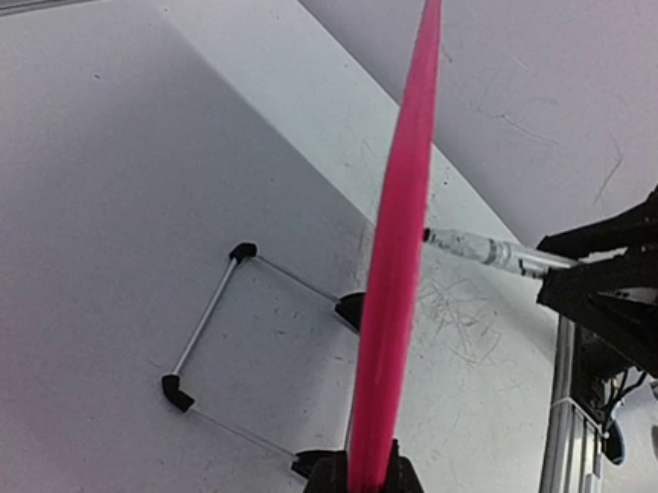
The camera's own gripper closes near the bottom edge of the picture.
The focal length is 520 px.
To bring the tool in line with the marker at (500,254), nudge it right.
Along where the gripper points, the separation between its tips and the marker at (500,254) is 8 centimetres.
